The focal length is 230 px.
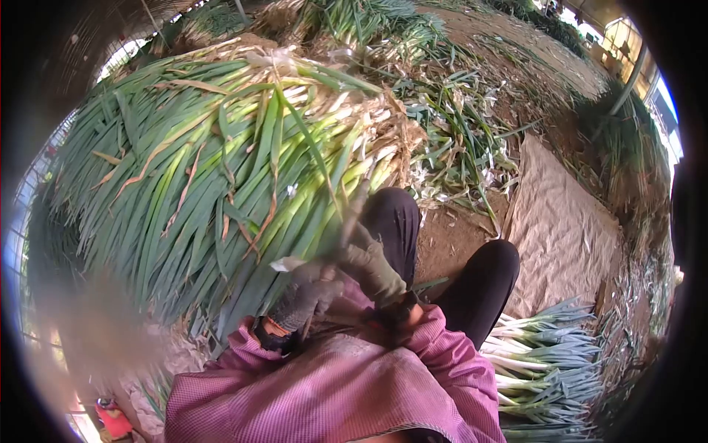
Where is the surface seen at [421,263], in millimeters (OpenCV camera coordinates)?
(317, 197, 878)

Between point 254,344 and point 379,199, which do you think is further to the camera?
point 379,199

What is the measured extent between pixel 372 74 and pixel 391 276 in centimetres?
133.5

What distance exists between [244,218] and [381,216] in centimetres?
29.2

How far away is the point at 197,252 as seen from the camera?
0.429 m

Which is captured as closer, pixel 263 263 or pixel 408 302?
pixel 408 302

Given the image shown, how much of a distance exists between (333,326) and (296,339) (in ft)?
0.268

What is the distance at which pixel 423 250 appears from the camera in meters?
0.900

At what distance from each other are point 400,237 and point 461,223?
569 mm

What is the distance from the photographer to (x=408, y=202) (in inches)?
20.18

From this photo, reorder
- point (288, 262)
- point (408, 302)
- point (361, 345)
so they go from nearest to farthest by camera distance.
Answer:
point (361, 345) → point (408, 302) → point (288, 262)

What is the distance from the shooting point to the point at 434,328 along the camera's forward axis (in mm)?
303

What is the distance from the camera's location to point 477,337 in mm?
383

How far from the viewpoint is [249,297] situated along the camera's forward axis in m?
0.489

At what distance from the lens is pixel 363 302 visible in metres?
0.434

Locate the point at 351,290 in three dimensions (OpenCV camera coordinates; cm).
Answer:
(1.3, 15.0, 44.3)

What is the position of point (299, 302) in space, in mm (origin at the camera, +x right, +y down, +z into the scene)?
(-64, 120, 296)

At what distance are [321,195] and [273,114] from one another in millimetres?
240

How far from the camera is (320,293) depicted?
1.004 feet

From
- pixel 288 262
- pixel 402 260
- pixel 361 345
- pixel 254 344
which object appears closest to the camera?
pixel 254 344

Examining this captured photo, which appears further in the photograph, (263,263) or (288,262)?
(263,263)

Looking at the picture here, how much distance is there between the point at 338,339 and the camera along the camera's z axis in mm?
319

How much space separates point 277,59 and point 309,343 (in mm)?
709
